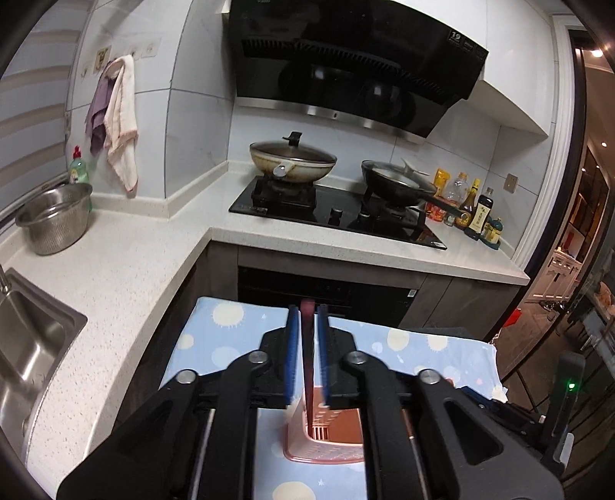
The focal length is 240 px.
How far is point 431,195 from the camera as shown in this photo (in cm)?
72.5

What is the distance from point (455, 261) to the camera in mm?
695

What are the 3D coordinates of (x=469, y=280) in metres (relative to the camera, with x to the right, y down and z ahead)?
(0.596, 0.115, 0.721)

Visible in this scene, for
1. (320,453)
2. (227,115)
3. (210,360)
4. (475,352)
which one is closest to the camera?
(320,453)

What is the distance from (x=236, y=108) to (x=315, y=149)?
0.486m

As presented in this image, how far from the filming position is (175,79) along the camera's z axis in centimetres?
40.5

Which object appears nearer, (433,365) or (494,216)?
(433,365)

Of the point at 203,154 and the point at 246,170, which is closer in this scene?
the point at 203,154

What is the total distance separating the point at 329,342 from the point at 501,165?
4.868 ft

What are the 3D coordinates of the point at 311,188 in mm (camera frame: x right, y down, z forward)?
(12, -244, 929)

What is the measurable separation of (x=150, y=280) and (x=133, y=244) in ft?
0.504

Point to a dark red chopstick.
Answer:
(307, 365)

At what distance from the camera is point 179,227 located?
0.551 meters

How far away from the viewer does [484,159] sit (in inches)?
40.36

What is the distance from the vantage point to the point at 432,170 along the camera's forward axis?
108.5 cm

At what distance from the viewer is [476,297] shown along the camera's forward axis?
772 millimetres

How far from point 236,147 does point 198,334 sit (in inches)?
36.78

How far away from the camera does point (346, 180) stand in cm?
110.9
